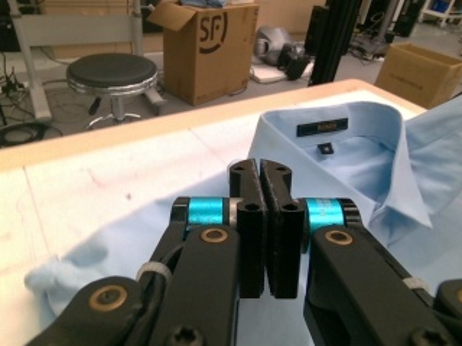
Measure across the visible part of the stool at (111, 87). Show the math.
True span ≈ 25.6 cm
Edge pixels: (83, 93), (156, 78)
Span in pixels = √((156 − 83)² + (93 − 78)²) = 75 px
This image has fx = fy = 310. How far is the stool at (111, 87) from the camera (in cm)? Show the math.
Distance = focal length × true span / span in pixels = 310 × 25.6 / 75 = 105.8 cm
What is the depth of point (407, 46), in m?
2.116
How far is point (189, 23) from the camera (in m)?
1.624
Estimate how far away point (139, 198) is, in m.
0.314
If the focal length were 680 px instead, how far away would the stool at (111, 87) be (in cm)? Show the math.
Distance = focal length × true span / span in pixels = 680 × 25.6 / 75 = 232.1 cm
